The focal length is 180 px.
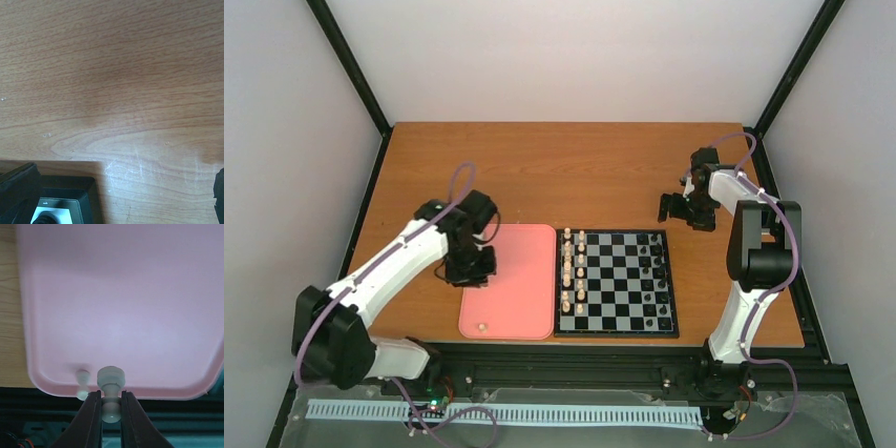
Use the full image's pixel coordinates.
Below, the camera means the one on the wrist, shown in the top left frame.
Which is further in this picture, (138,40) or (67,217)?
(67,217)

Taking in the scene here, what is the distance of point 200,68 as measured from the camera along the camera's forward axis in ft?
0.294

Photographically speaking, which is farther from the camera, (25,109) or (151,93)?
(25,109)

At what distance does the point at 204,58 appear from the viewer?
0.287ft

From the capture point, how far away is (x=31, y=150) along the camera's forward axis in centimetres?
13.5

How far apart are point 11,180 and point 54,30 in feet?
0.262

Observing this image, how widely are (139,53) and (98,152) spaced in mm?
67

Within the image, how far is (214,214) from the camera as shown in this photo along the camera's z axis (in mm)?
110

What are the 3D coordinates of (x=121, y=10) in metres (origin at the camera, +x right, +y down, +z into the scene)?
(0.005, -0.052, 0.092)

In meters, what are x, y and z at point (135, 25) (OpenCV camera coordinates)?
(0.012, -0.044, 0.093)

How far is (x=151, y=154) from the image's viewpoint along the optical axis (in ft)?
0.362

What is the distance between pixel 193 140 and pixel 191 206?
0.047 metres

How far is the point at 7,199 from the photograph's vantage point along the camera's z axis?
0.254 ft

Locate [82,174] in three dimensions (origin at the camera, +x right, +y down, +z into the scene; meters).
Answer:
(-0.020, 0.043, 0.129)

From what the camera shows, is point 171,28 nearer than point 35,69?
Yes

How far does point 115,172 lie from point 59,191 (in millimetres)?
37

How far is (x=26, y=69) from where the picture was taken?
0.117 meters

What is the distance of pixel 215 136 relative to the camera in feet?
0.317

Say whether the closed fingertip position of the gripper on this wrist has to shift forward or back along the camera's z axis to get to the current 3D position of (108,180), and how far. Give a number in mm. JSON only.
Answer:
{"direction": "forward", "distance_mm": 29}

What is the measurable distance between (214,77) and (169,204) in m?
0.085

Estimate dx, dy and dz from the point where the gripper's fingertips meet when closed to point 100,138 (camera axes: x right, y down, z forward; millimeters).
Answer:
(-16, -17, 22)

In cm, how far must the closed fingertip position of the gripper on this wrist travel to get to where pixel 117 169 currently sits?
2.6

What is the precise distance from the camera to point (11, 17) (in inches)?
4.32

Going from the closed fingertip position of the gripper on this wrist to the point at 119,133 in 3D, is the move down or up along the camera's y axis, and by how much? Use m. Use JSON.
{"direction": "up", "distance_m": 0.020}

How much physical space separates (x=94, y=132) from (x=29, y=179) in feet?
0.142
